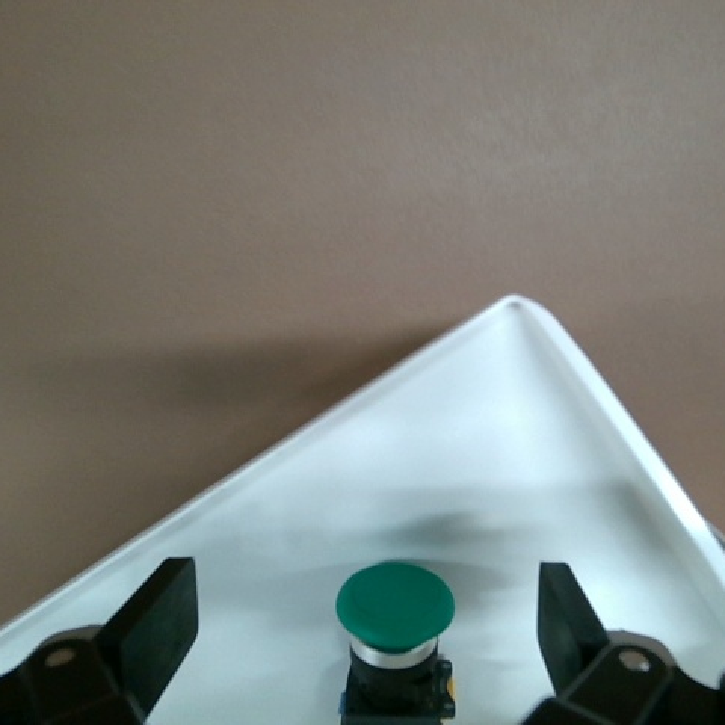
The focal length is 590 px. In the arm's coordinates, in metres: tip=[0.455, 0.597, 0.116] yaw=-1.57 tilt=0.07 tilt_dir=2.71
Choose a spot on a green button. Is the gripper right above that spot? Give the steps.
Green button: at (396, 604)
Spot straight below the gripper: (381, 521)
Gap right in the image ~ 0.006 m
Gap up in the image ~ -0.021 m
Image right, in the arm's axes = (cos(yaw), sin(yaw)) = (cos(-1.57), sin(-1.57)) = (0.001, -1.000)
Image up, in the arm's axes = (-sin(yaw), cos(yaw)) = (1.000, 0.001)
Move = gap right * image right + gap up * image up = 0.006 * (0.001, -1.000) + (-0.021) * (1.000, 0.001) = (-0.021, -0.006) m
Target = tip + move = (0.455, 0.597) + (-0.021, -0.006) = (0.434, 0.591) m
Length of the move = sqrt((-0.021)**2 + (-0.006)**2) = 0.022 m
Lined up (within 0.02 m)? 0.022 >= 0.02, so no
